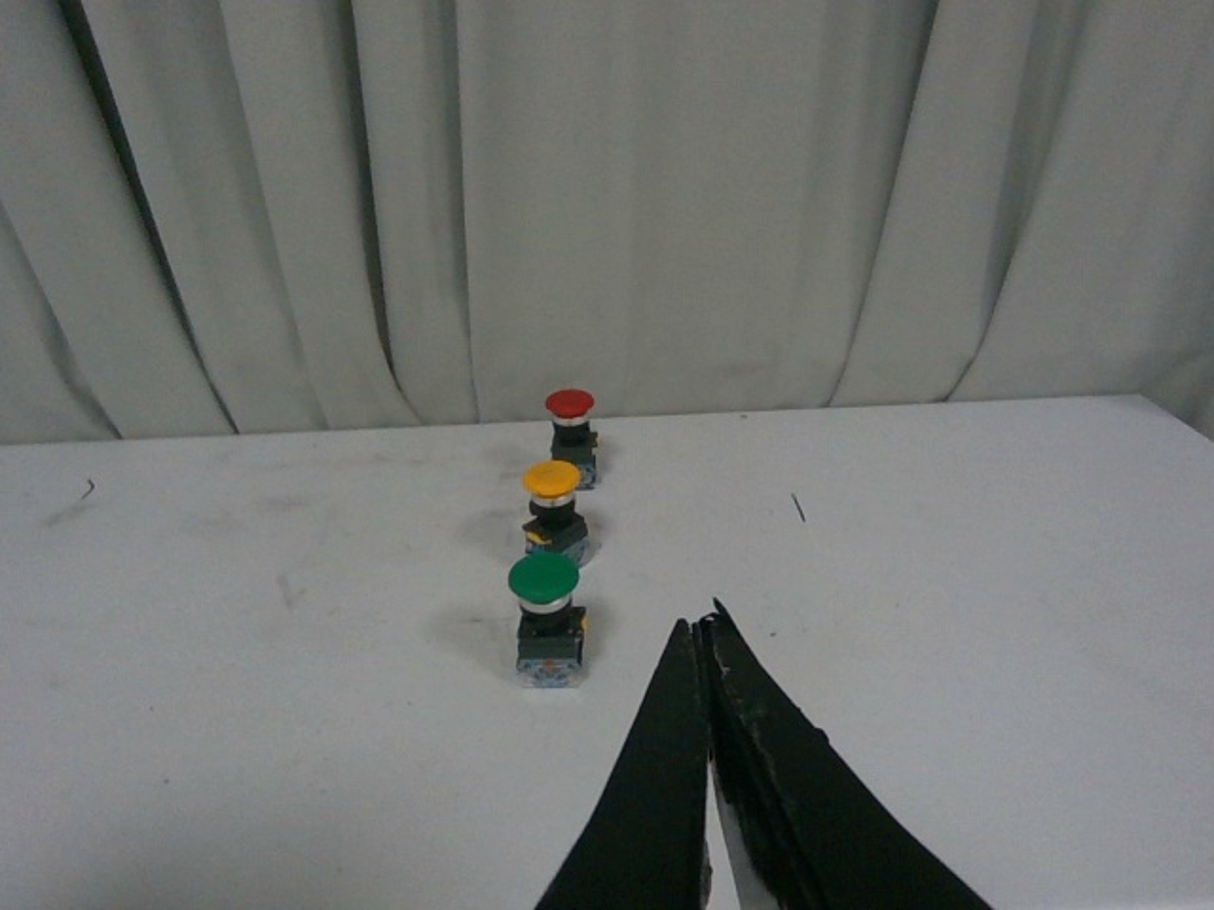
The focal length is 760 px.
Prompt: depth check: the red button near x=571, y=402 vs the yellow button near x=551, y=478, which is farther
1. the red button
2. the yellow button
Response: 1

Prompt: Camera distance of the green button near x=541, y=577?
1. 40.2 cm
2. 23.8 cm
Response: 1

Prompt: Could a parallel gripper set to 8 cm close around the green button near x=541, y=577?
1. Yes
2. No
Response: 1

